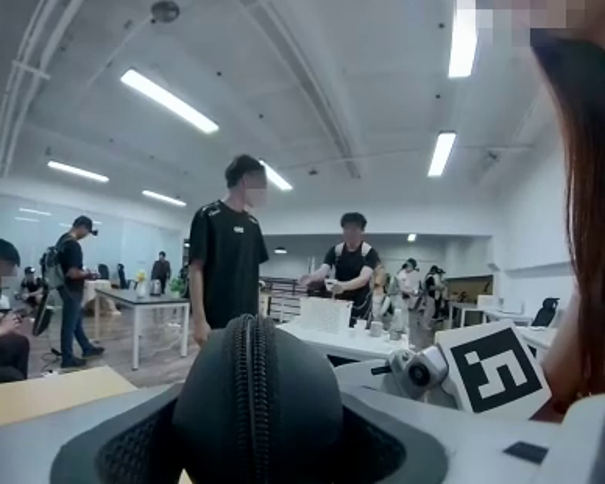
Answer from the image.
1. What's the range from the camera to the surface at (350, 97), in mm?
3065 mm.
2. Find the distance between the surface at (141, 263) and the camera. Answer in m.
5.102 m.
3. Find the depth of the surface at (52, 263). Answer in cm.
137.8 cm.
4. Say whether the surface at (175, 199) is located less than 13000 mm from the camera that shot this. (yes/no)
Yes.
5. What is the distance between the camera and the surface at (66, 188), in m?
3.493 m.
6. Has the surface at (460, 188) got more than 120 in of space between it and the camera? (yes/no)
Yes.
